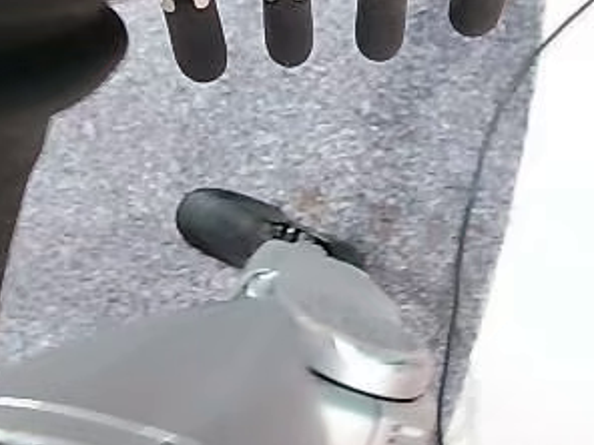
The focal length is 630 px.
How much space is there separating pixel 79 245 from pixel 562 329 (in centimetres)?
50.5

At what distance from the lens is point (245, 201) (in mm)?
644

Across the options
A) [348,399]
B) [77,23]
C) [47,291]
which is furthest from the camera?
[47,291]

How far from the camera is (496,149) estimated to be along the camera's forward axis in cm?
66.5

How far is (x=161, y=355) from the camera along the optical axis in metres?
0.27

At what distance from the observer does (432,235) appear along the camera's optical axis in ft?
2.17

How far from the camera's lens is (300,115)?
26.00 inches

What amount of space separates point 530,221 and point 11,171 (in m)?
0.67

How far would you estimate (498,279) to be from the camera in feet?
2.18

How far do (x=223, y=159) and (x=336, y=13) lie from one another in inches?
7.74

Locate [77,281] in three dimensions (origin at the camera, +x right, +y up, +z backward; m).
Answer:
(-0.217, -0.058, -0.647)

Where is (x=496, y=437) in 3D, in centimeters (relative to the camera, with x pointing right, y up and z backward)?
(20.7, -22.2, -66.3)

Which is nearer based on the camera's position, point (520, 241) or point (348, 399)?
point (348, 399)

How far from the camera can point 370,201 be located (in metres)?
0.66

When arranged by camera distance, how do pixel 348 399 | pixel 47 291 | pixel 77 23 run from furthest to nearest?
pixel 47 291 → pixel 348 399 → pixel 77 23

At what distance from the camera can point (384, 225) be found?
65.8cm

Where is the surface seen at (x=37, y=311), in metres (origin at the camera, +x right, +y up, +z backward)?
(-0.253, -0.087, -0.644)

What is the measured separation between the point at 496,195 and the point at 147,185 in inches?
14.31

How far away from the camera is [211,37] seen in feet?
0.58

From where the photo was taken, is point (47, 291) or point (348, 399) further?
point (47, 291)

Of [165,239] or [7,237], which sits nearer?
[7,237]

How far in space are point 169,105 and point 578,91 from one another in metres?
0.44

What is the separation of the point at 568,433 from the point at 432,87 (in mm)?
389
